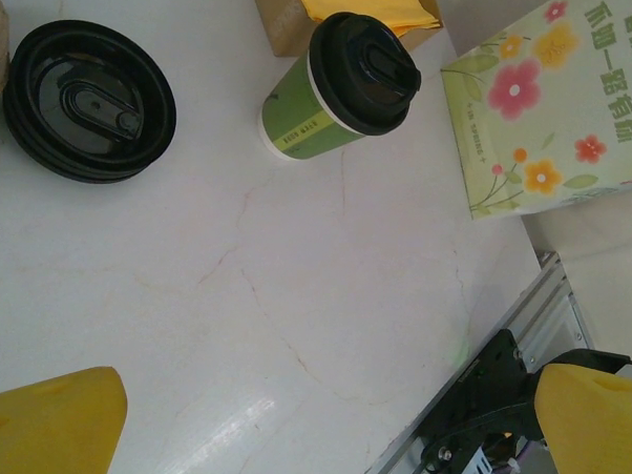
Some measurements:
sideways and vertical correction to aim the gripper at the takeout coffee seen at 343,82 in cm? Tell me briefly. Needs 1.0 centimetres right and 4.5 centimetres up to point at the takeout coffee seen at 343,82.
how far ahead of the gripper tips is the takeout coffee seen at 343,82 along its axis
[cm] Tell me briefly. 21.2 centimetres from the fingertips.
